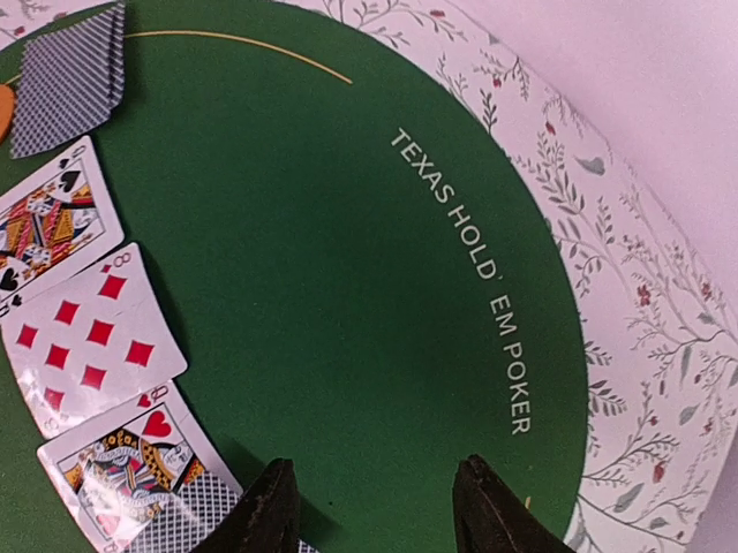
Guess how far the surface at column 364, row 76 is from the lens. I need it in millimeters.

189mm

Which has the larger distance to the camera, the surface at column 361, row 312 or the surface at column 579, row 176?

the surface at column 579, row 176

How far away from the viewer does the surface at column 445, row 438 sit? I need it in millimeters.

168mm

Please tell me the depth of the surface at column 575, row 232 as seen from the camera. I need it in millimeters.

206mm

Is the surface at column 66, row 167 in excess of 100mm from the lens?

yes

Estimate how far from the lens the surface at column 662, row 524 is. I need it in millimeters.

193mm

